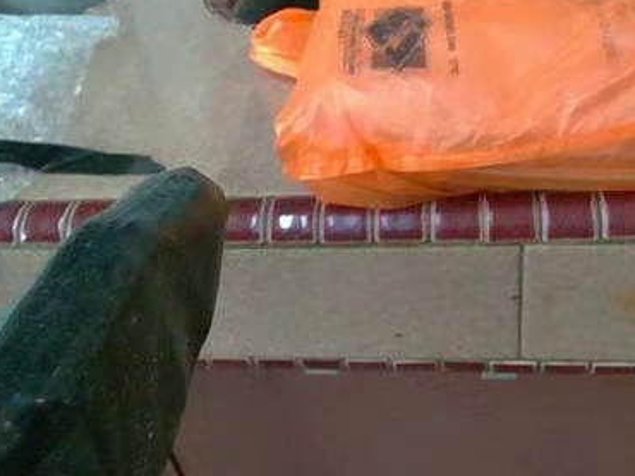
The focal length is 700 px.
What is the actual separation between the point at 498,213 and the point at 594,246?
3.6 cm

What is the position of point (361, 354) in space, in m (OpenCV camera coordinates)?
(0.019, 0.048, 0.295)

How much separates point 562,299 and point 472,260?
4.0cm

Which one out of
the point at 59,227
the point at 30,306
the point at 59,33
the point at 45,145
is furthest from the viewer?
the point at 59,33

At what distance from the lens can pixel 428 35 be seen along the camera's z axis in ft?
0.78

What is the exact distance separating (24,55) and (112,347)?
1.101 feet

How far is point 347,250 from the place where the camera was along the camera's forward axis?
0.827 ft

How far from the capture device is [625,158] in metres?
0.22

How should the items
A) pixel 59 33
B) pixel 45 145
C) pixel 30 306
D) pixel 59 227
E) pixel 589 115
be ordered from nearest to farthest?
pixel 30 306 → pixel 589 115 → pixel 59 227 → pixel 45 145 → pixel 59 33

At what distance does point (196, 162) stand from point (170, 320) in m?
0.21

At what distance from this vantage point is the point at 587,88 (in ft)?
0.70

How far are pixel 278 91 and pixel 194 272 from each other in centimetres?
24.8

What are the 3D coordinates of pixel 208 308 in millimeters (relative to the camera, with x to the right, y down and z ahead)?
(-14, 9, 95)

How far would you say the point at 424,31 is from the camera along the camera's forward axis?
0.24 metres

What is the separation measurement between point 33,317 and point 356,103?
0.17 meters

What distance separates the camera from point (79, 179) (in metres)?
0.29

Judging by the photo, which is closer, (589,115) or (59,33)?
(589,115)

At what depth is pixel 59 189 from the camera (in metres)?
0.29

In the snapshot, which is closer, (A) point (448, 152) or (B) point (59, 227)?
(A) point (448, 152)

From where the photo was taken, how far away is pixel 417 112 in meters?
0.22

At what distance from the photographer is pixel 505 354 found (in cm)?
28.3

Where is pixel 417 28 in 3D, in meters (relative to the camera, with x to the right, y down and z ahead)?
(0.036, -0.076, 0.243)

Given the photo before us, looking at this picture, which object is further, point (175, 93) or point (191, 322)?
point (175, 93)
